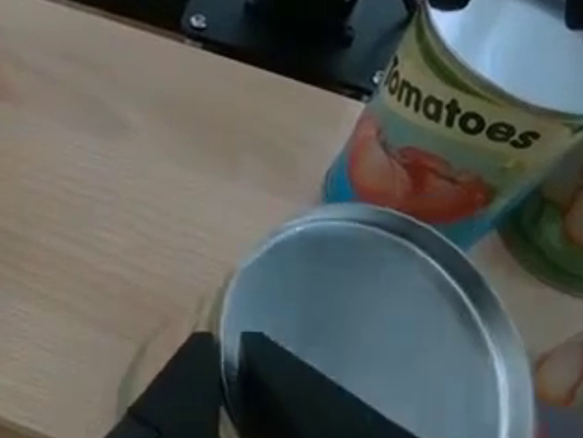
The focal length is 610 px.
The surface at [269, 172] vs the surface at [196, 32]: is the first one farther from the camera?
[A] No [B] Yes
[A] No
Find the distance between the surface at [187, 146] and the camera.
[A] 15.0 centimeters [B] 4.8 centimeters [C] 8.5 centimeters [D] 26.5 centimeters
[D] 26.5 centimeters
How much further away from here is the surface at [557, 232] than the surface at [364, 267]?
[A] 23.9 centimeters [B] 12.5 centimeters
[B] 12.5 centimeters
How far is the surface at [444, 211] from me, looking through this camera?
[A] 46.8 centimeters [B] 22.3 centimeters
[B] 22.3 centimeters
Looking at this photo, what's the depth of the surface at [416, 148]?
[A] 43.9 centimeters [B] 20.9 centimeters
[B] 20.9 centimeters
